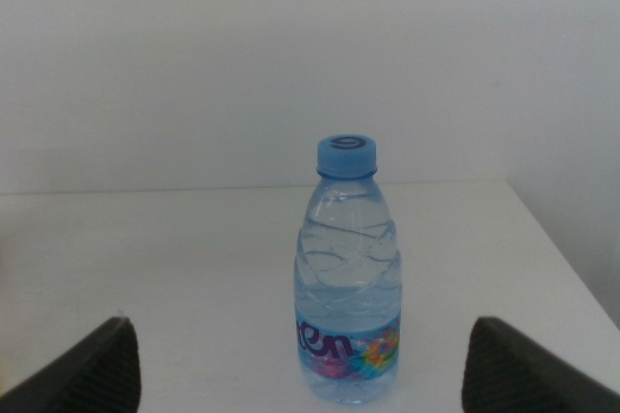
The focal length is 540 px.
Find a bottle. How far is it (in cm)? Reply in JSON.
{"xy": [349, 256], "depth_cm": 29.5}
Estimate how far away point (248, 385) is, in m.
0.353
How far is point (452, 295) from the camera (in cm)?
42.9
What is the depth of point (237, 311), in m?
0.428
